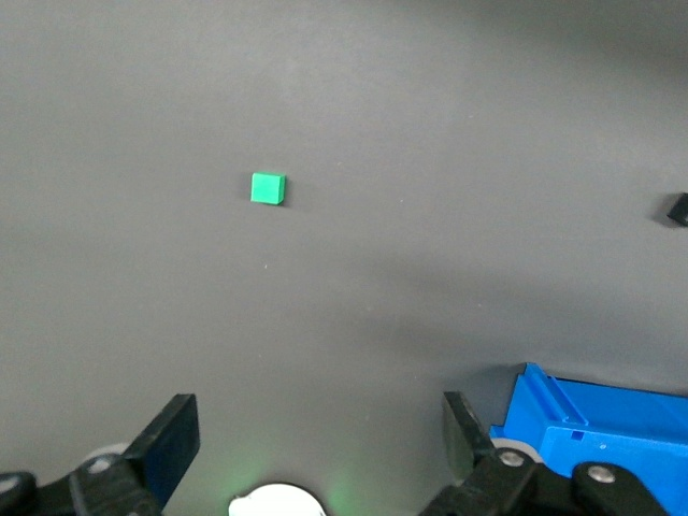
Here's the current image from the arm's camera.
forward distance from fingertips along the tool axis to the green cube: 0.381 m
L/R of the green cube w.r.t. gripper: Left
